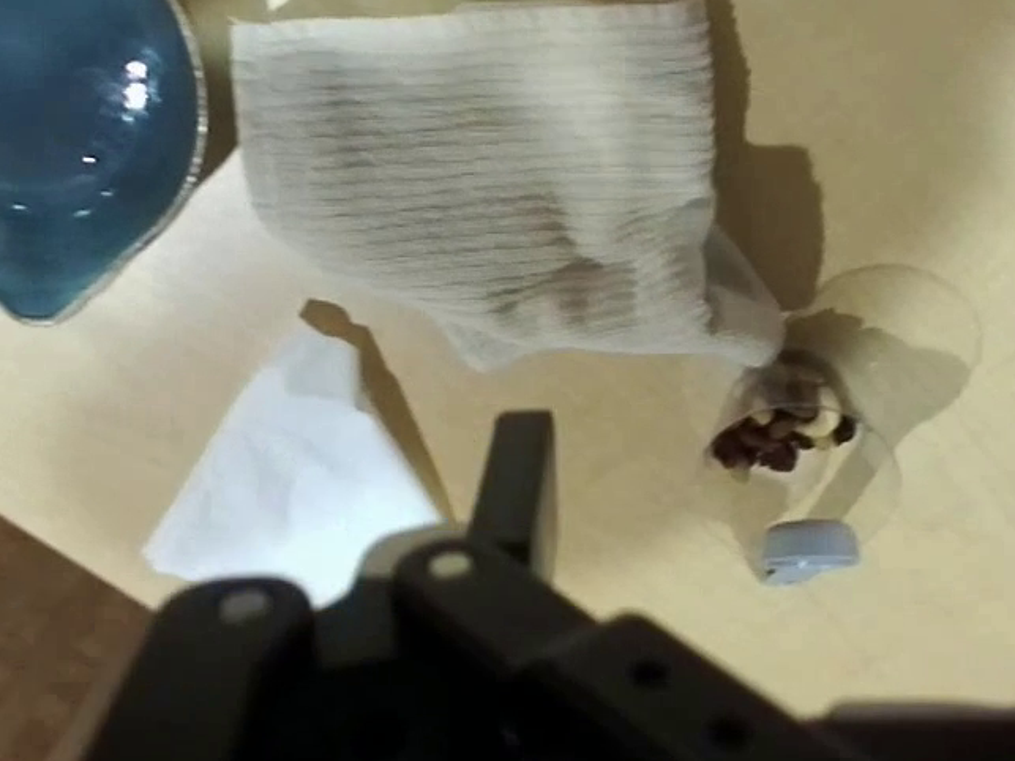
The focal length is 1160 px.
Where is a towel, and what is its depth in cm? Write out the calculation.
Location: (479, 141)
Edge pixels: (253, 199), (710, 182)
Apparent span = √((710 − 253)² + (199 − 182)²) = 457 px
True span ≈ 17.9 cm
Depth = focal length × true span ÷ apparent span = 1160 × 17.9 ÷ 457 = 45.4 cm
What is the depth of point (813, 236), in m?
0.498
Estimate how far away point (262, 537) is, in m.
0.604
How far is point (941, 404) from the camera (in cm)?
54.5
